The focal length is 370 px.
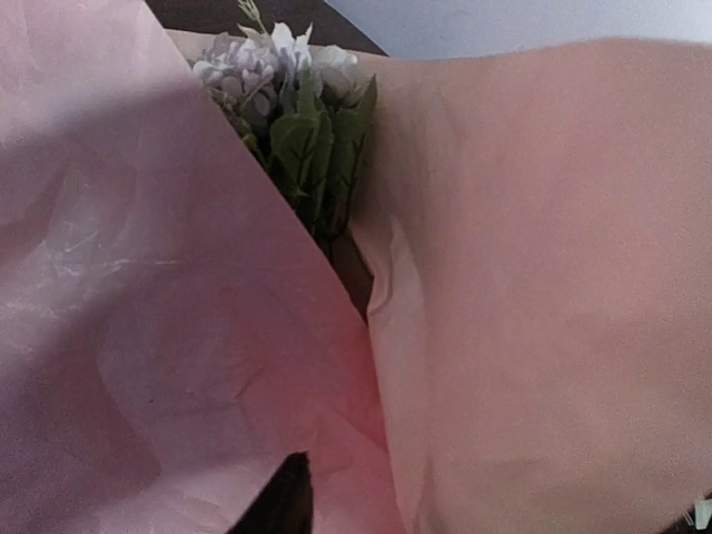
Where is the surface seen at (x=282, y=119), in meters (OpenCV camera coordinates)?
(-0.033, -0.064, 0.139)

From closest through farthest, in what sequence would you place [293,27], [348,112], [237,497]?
[237,497] < [348,112] < [293,27]

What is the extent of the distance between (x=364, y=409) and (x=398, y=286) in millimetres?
67

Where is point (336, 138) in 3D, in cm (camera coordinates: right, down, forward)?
(-1.4, -6.8, 17.4)

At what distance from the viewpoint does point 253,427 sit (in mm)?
141

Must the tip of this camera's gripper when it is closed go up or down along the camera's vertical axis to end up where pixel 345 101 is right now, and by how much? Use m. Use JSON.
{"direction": "up", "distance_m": 0.142}

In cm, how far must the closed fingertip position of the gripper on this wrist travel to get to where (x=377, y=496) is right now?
10.6

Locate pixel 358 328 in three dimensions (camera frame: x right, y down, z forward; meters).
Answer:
(-0.003, 0.025, 0.184)

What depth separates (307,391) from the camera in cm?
16.2

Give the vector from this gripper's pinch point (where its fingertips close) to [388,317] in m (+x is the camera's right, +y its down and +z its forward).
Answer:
(0.011, -0.032, 0.103)

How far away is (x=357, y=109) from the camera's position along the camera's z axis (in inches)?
6.93

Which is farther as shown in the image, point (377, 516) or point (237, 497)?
point (377, 516)

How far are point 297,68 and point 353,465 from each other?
0.187 m

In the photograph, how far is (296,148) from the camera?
149mm

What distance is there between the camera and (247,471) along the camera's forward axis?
0.448ft

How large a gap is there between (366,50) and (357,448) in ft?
1.824

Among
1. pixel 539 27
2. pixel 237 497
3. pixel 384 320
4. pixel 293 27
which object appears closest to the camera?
pixel 237 497

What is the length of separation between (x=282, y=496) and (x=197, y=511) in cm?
9.9

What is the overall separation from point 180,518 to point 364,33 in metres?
0.682

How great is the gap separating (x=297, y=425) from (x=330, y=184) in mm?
117

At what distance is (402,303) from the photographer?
0.642 feet

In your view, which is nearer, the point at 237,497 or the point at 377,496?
the point at 237,497

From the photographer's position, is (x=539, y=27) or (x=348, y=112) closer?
(x=348, y=112)

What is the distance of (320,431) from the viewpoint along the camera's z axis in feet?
0.541

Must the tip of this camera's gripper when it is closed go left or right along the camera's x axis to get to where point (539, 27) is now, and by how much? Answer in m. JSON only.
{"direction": "right", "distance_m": 0.291}

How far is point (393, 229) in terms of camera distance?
0.202m

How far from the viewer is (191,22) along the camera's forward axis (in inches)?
11.71
